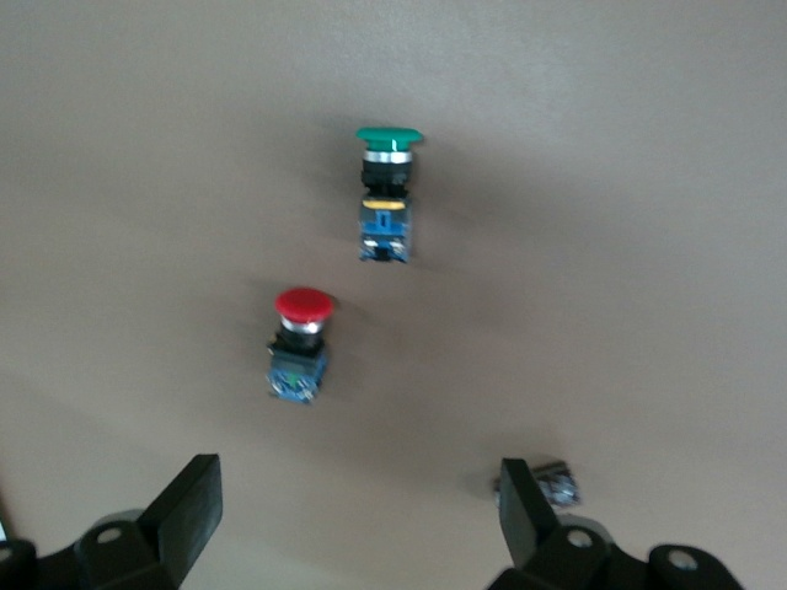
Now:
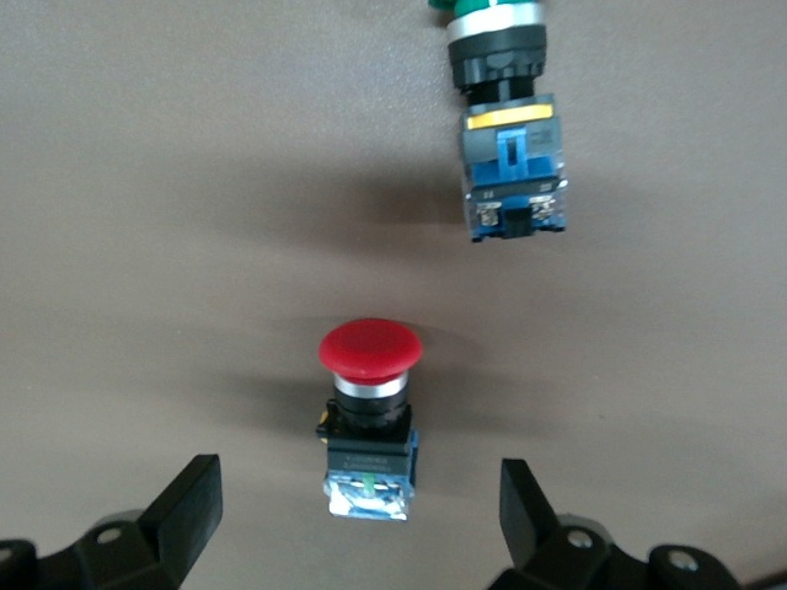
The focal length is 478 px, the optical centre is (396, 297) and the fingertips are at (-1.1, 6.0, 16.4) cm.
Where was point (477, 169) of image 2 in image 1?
[365, 225]
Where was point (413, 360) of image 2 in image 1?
[328, 316]
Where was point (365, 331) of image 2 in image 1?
[302, 295]
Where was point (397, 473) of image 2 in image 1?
[309, 376]
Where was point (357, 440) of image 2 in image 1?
[289, 353]
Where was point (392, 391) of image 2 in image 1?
[313, 331]
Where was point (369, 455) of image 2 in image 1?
[294, 363]
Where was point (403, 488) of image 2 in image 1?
[311, 385]
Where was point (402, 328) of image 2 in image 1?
[324, 297]
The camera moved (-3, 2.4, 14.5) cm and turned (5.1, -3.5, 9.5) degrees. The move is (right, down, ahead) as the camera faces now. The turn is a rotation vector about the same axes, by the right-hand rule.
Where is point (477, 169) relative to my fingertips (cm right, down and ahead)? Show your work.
Match in image 1: (365, 225)
Lens distortion: small
With the camera's turn undone = (365, 225) rotated by (-5.1, 3.5, -9.5) degrees = (386, 272)
Parallax in y = 272 - 169 = 103 px
Pixels from centre = 272 - 297 = -25 px
Depth = (focal length * move down - pixels from centre * move ahead) / parallax = (478 * 2.4 - (-25) * 14.5) / 103 = (1147.2 - (-362.5)) / 103 = 1509.7 / 103 = 14.7 cm
Right of the camera = (x - centre x) * depth / focal length = (477 - 396) * 14.7 / 478 = 2.5 cm
Down from the camera = (y - centre y) * depth / focal length = (169 - 297) * 14.7 / 478 = -3.9 cm
Offset = (right, down, depth) - fingertips = (2.5, -3.9, 14.7) - (-1.1, 6.0, 16.4) = (3.6, -9.9, -1.7) cm
Is that point where the fingertips would close? no
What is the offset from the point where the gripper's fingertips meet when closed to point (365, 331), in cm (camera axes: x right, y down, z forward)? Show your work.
Match in image 1: (302, 295)
Lens distortion: small
With the camera's turn undone = (302, 295) rotated by (-5.1, 3.5, -9.5) degrees = (336, 350)
Parallax in x = 336 - 365 = -29 px
Pixels from centre = 336 - 396 = -60 px
Depth = (focal length * move right - pixels from centre * move ahead) / parallax = (478 * (-3) - (-60) * 14.5) / (-29) = (-1434 - (-870)) / (-29) = -564 / (-29) = 19.4 cm
Right of the camera = (x - centre x) * depth / focal length = (365 - 396) * 19.4 / 478 = -1.3 cm
Down from the camera = (y - centre y) * depth / focal length = (331 - 297) * 19.4 / 478 = 1.4 cm
Offset = (right, down, depth) - fingertips = (-1.3, 1.4, 19.4) - (-1.1, 6.0, 16.4) = (-0.2, -4.6, 3.0) cm
Is that point where the fingertips would close? no
